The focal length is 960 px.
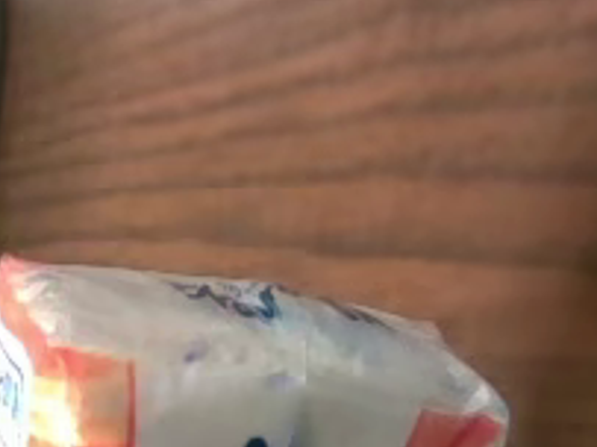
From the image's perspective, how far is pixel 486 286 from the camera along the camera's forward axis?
0.18 metres

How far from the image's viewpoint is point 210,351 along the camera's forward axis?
7.9cm

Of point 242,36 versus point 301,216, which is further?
point 242,36

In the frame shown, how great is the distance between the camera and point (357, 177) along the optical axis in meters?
0.20

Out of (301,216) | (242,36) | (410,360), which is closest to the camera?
(410,360)

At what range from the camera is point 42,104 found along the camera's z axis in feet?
0.99

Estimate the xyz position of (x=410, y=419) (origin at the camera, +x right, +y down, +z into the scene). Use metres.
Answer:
(0.010, 0.018, 0.091)

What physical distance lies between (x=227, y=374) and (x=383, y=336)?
0.078ft

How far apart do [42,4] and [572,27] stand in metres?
0.20

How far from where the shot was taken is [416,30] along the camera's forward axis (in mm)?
200

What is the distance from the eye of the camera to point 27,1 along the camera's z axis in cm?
32.4

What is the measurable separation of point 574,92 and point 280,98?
0.235 ft

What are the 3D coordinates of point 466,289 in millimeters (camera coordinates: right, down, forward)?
(29, 12, 179)

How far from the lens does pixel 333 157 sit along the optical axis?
0.21 meters

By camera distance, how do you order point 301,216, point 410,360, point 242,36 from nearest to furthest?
point 410,360, point 301,216, point 242,36

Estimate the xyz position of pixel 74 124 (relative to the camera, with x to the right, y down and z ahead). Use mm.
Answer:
(-68, -30, 286)

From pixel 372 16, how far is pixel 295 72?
0.02 metres

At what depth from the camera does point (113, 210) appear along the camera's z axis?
264 mm

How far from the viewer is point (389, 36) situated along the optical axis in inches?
8.08

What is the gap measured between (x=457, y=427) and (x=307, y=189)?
12.2 cm

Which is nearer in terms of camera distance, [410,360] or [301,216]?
[410,360]

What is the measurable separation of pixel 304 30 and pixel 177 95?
44 mm
